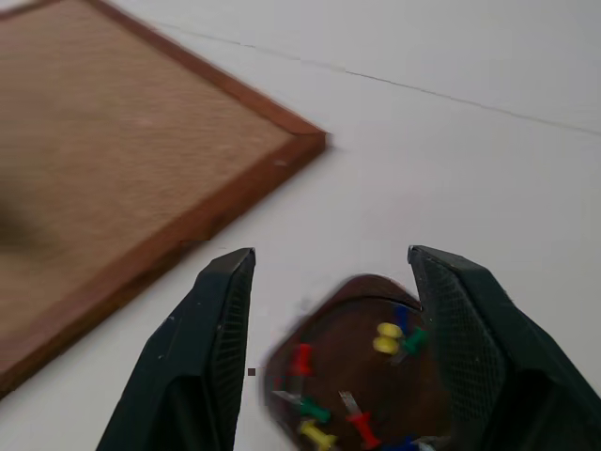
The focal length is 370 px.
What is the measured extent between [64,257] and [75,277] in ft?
0.056

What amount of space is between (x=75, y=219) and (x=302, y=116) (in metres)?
0.179

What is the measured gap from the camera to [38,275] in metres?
0.201

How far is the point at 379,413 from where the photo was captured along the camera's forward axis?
16.4 cm

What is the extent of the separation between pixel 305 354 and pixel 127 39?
1.124 feet

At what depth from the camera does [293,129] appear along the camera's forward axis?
268 millimetres

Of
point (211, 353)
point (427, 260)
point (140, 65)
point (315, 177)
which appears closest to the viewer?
point (211, 353)

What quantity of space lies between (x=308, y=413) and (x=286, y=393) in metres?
0.013

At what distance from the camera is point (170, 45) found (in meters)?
0.345

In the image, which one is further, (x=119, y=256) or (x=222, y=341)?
(x=119, y=256)

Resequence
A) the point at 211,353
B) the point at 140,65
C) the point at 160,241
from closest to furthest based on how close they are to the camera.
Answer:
the point at 211,353, the point at 160,241, the point at 140,65

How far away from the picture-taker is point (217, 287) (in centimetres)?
7.5

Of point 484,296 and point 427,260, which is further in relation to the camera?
point 427,260

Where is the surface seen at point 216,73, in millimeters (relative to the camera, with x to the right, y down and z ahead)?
(-67, -127, 314)

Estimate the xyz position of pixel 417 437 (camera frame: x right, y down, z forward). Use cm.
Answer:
(5.2, 9.2, 15.8)

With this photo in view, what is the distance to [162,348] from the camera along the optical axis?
6.4 centimetres

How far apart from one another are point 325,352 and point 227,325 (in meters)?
0.121

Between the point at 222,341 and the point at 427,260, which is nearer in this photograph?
the point at 222,341

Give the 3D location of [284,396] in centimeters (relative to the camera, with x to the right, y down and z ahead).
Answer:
(-0.5, 8.0, 17.1)

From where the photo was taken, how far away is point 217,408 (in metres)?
0.065

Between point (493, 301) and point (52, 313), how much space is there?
20.2 cm

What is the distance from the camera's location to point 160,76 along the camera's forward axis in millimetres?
317

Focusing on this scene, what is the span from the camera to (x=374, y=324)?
18.7cm
